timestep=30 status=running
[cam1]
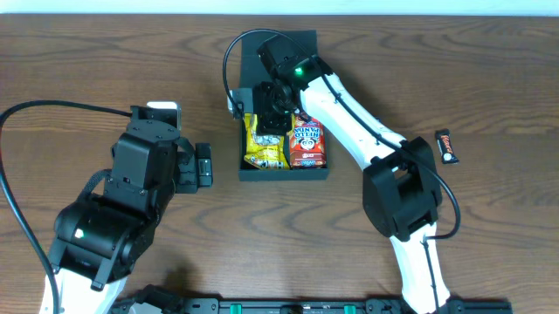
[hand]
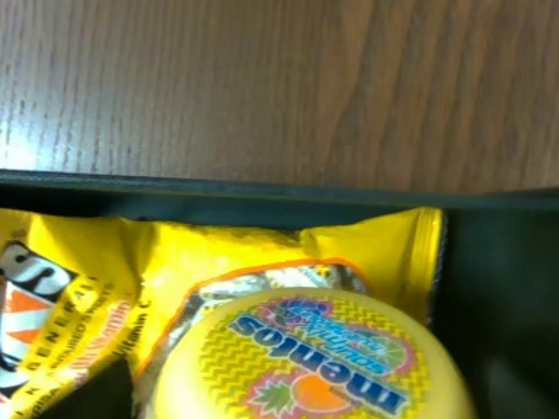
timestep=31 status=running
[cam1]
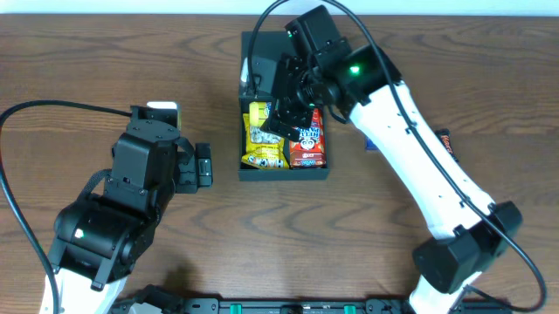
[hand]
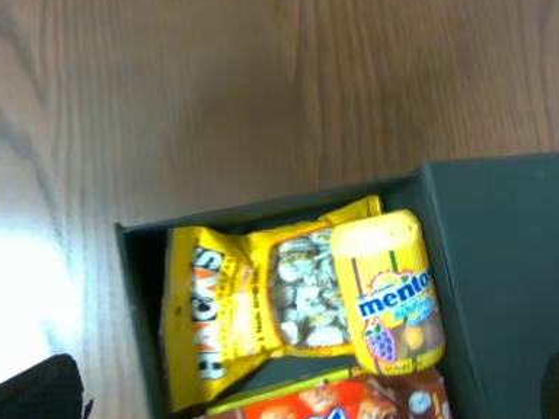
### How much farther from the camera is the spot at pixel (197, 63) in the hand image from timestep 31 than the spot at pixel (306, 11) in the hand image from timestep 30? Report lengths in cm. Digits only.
18.6

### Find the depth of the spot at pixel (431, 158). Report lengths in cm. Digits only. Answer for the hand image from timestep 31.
36.5

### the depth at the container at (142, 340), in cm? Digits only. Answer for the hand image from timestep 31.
25.6

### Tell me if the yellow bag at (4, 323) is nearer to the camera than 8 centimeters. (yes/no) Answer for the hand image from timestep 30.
No

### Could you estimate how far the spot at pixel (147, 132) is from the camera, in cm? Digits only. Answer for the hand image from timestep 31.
35.4

